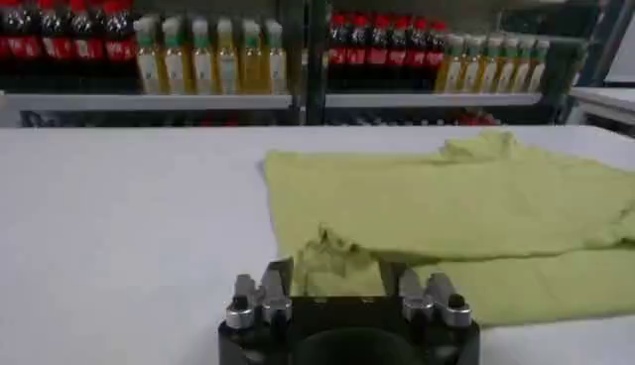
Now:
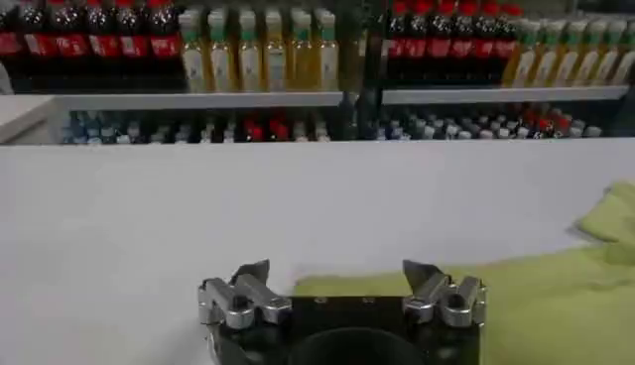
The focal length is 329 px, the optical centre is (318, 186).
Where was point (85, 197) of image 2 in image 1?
[34, 166]
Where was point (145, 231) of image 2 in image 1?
[87, 188]
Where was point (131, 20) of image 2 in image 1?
[86, 25]
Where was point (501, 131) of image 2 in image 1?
hidden
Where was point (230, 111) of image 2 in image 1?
[185, 113]
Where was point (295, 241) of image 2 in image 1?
[214, 193]
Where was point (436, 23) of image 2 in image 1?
[373, 35]
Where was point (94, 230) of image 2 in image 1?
[42, 187]
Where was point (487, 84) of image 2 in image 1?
[421, 90]
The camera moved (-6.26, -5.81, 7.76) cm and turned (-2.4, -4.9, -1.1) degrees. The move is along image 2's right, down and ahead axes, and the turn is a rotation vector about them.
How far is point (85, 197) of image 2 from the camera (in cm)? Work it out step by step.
Same point in image 1: (34, 166)
Lens distortion: small
With the camera's turn undone = (34, 166) rotated by (2.4, 4.9, 1.1) degrees = (79, 149)
Disparity in y = 149 - 197 = -48 px
Pixels from centre = 149 - 186 = -37 px
Depth = (focal length * move down - pixels from centre * move ahead) / disparity = (329 * (-5.81) - (-37) * 7.76) / (-48) = (-1911.49 - (-287.12)) / (-48) = -1624.37 / (-48) = 33.8 cm
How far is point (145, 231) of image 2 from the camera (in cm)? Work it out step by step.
Same point in image 1: (87, 188)
Lens distortion: small
With the camera's turn undone = (87, 188) rotated by (2.4, 4.9, 1.1) degrees = (127, 171)
Disparity in y = 171 - 231 = -60 px
Pixels from centre = 171 - 186 = -15 px
Depth = (focal length * move down - pixels from centre * move ahead) / disparity = (329 * (-5.81) - (-15) * 7.76) / (-60) = (-1911.49 - (-116.4)) / (-60) = -1795.09 / (-60) = 29.9 cm
